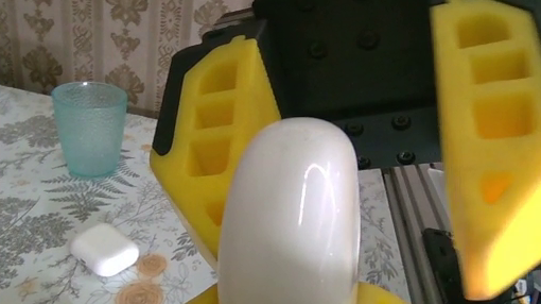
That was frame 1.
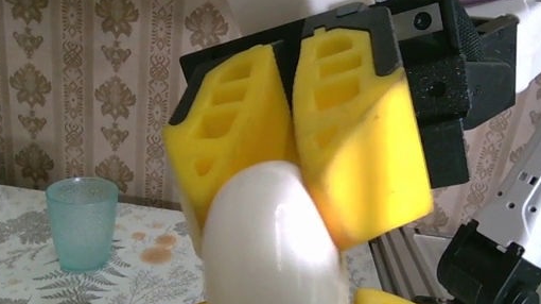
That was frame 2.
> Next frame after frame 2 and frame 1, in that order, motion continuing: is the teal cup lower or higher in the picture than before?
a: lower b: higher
b
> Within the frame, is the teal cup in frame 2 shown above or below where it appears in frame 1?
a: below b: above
a
